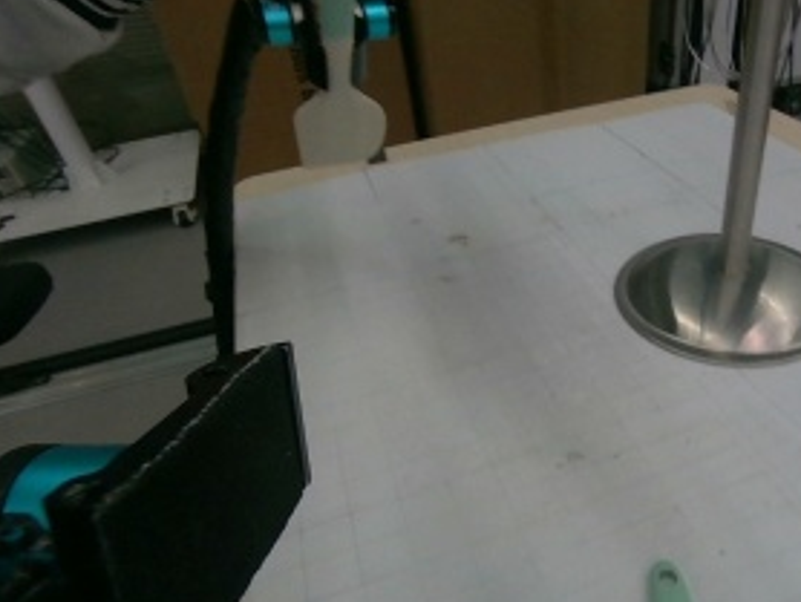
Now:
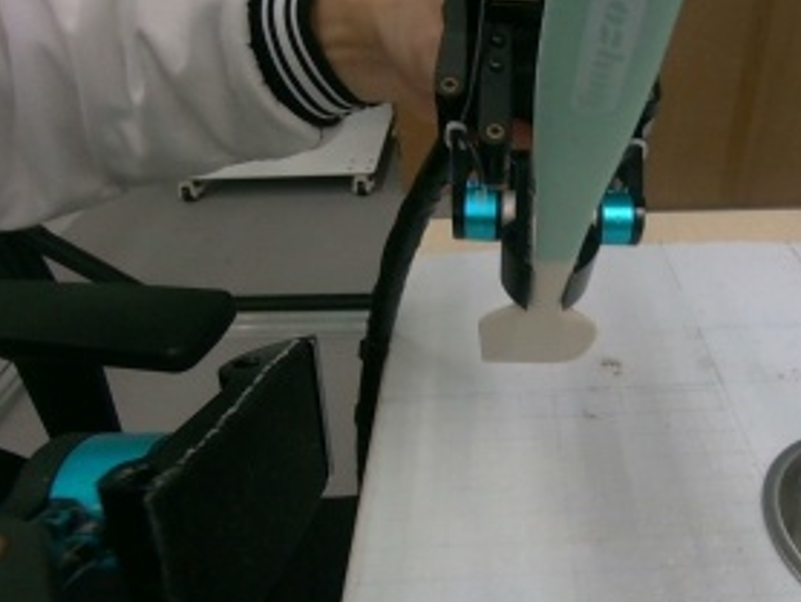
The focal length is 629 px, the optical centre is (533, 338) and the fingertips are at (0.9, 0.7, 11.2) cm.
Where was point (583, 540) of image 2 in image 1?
[460, 367]
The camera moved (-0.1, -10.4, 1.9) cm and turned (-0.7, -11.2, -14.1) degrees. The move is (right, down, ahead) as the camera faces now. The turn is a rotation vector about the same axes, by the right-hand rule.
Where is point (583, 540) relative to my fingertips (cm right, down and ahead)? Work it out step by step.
Match in image 1: (460, 367)
Lens distortion: small
Without the rotation = (460, 367) rotated by (0.7, 11.2, 14.1) degrees = (578, 356)
Disparity in y = 356 - 540 = -184 px
Pixels from centre = 356 - 338 = 18 px
Depth = (focal length × move down - pixels from centre × move ahead) / disparity = (629 × (-10.4) - 18 × 1.9) / (-184) = (-6541.6 - 34.2) / (-184) = -6575.8 / (-184) = 35.7 cm
Right of the camera = (x - centre x) × depth / focal length = (583 - 533) × 35.7 / 629 = 2.8 cm
Down from the camera = (y - centre y) × depth / focal length = (540 - 338) × 35.7 / 629 = 11.5 cm
From the fingertips = (right, down, depth) - fingertips = (2.8, 11.5, 35.7) - (0.9, 0.7, 11.2) = (1.9, 10.8, 24.5) cm
Between the fingers? no
